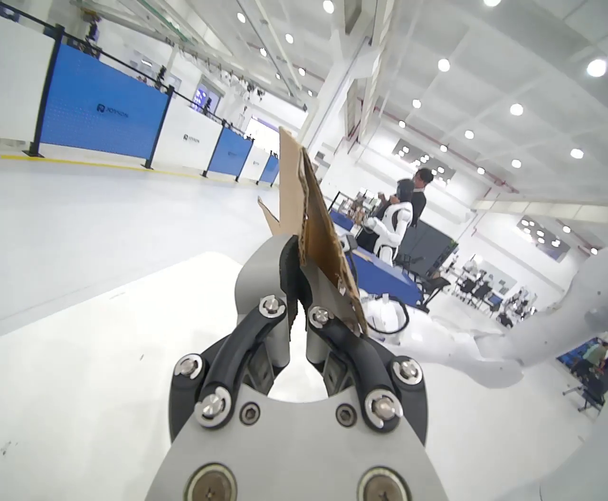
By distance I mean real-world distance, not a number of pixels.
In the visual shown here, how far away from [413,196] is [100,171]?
332.9 cm

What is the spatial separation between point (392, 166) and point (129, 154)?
719.7cm

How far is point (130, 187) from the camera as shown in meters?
2.387

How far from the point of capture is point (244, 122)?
703.2 centimetres

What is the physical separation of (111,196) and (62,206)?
20.27 inches

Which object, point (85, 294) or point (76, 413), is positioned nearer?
point (76, 413)

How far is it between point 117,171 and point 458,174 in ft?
29.155

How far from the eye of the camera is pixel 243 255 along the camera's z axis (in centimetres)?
249.8

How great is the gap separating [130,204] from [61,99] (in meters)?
1.058

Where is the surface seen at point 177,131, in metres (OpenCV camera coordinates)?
(-1.732, -1.845, 3.243)

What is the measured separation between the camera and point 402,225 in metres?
2.278

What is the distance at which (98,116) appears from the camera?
2.158 m

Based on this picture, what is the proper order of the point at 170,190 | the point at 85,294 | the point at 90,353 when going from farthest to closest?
the point at 170,190, the point at 85,294, the point at 90,353

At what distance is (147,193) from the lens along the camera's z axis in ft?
8.165

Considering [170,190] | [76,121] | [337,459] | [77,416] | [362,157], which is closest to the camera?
[337,459]

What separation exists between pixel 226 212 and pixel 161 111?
4.977ft

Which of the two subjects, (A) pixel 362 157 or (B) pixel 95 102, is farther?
(A) pixel 362 157

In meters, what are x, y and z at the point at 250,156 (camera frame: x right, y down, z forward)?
(-1.092, -2.387, 5.376)

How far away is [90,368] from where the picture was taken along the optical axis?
291 mm

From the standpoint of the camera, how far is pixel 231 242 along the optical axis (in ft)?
8.497

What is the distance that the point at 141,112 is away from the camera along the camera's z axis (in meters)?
2.588

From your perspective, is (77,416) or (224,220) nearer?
(77,416)

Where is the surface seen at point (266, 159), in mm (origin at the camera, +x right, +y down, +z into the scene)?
(-793, -2657, 6141)
